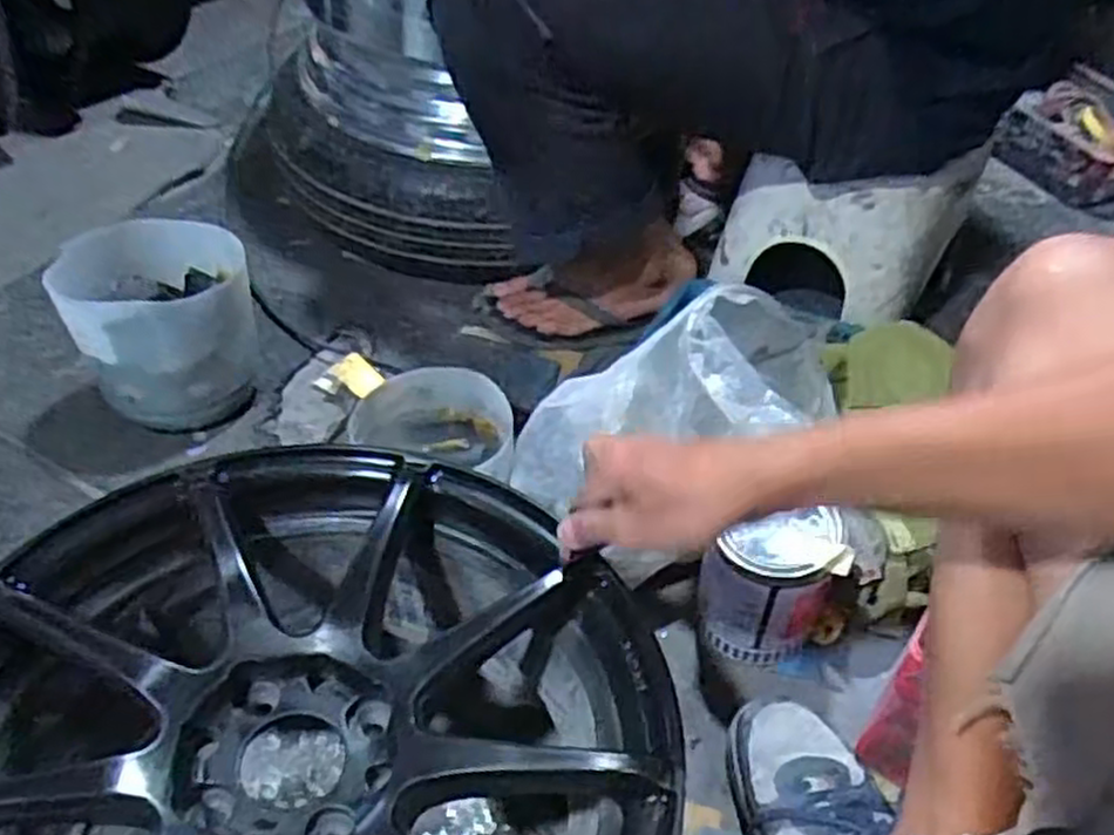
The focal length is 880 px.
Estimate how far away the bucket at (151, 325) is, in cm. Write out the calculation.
Endpoints: (44, 289), (251, 289)
Physical size ≈ 20.6 cm
Size in the image = 251 − 44 = 207 px
Depth = focal length × physical size / size in the image = 880 × 20.6 / 207 = 87.6 cm
